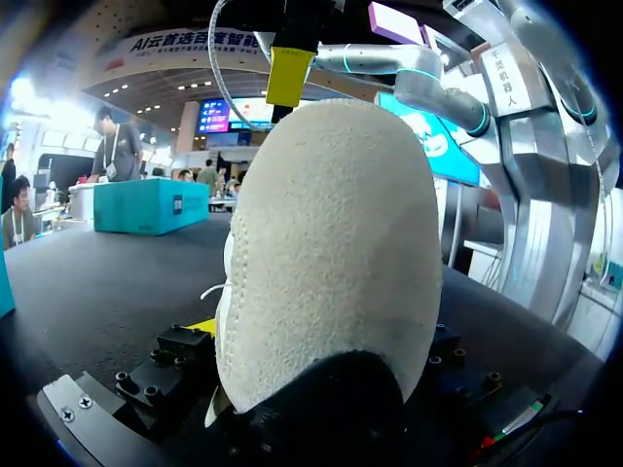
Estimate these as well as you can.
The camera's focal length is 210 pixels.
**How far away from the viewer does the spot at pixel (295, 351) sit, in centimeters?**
The spot at pixel (295, 351) sits about 4.4 cm away.

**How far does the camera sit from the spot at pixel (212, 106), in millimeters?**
Maybe 5187 mm.

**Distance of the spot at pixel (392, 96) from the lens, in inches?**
The depth is 52.3 in.

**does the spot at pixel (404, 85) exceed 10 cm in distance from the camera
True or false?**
True.

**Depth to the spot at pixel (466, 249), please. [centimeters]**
Depth: 159.2 cm.

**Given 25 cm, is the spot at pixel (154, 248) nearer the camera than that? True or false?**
False.

